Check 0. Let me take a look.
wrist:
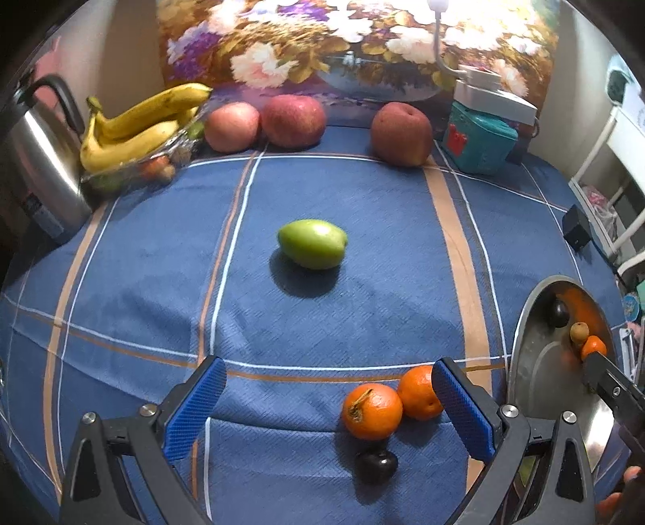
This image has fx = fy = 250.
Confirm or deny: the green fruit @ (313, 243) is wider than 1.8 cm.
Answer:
yes
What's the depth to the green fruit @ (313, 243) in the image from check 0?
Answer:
16.7 cm
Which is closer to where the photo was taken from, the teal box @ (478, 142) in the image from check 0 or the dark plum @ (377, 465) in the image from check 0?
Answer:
the dark plum
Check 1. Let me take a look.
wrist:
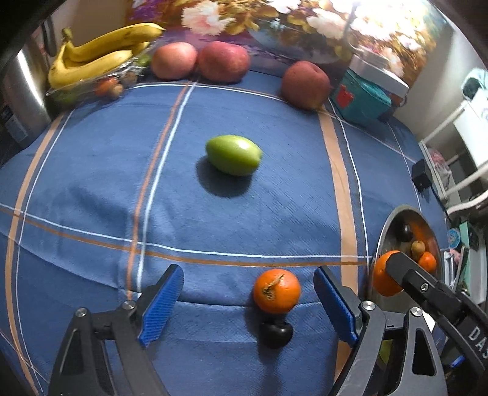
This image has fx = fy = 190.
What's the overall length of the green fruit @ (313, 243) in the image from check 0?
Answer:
5.1 cm
